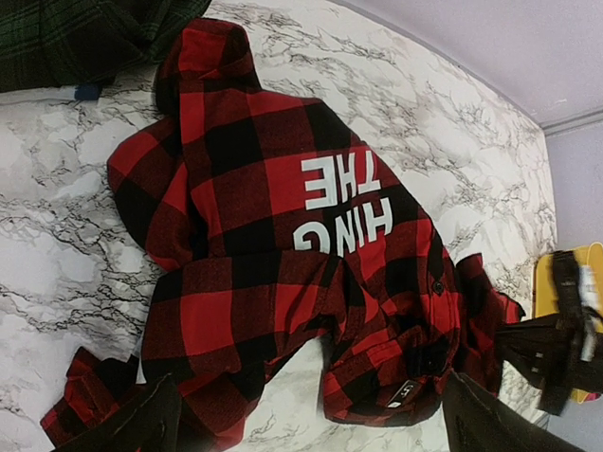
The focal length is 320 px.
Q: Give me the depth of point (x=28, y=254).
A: about 7 inches
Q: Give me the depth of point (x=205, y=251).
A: about 8 inches
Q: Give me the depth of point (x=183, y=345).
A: about 7 inches
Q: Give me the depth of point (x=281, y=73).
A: about 12 inches
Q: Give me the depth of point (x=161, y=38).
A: about 9 inches
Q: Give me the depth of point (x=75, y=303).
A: about 8 inches
